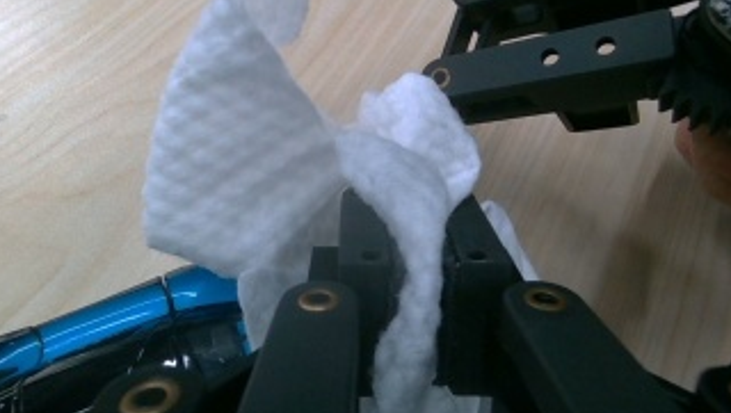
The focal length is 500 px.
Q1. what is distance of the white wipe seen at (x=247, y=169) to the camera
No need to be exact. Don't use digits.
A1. Eight centimetres

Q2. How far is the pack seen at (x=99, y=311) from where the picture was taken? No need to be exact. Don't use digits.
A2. Ten centimetres

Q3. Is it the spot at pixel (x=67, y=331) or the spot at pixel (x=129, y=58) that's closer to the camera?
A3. The spot at pixel (x=67, y=331)

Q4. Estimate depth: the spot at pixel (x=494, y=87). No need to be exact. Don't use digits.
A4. Ten centimetres

